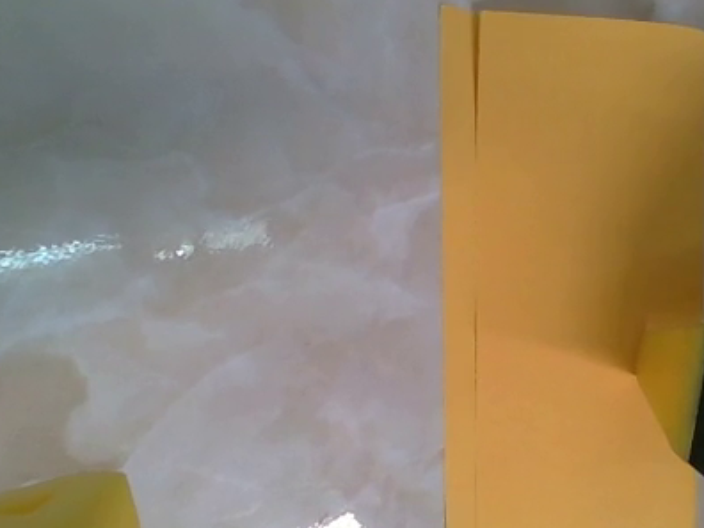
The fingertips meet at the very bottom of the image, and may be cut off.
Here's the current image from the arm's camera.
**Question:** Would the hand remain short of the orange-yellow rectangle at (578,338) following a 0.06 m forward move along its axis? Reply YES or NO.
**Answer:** YES

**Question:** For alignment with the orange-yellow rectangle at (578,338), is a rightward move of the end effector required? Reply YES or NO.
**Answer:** YES

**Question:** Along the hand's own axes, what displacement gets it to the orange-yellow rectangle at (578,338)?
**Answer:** 0.041 m to the right, 0.048 m down, 0.117 m forward

